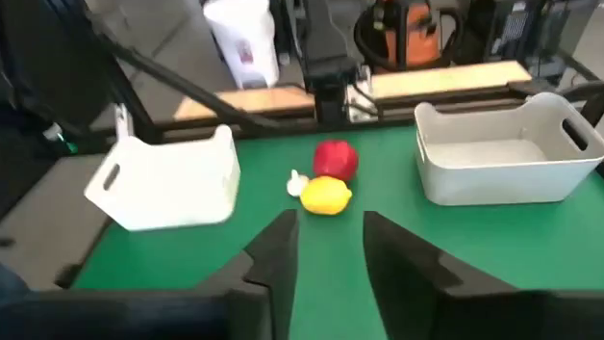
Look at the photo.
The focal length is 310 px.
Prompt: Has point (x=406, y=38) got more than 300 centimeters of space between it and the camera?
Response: Nope.

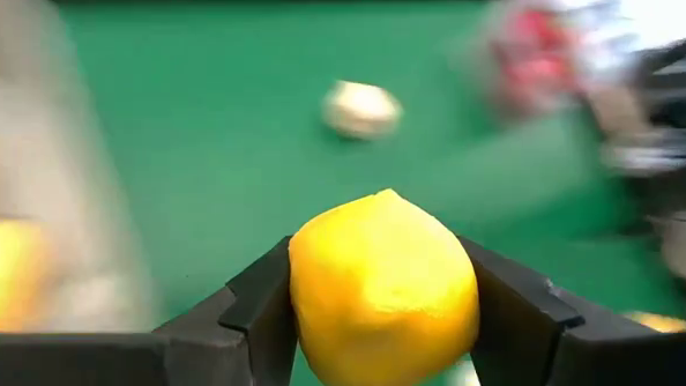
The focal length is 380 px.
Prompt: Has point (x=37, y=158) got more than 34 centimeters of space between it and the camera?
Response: Nope.

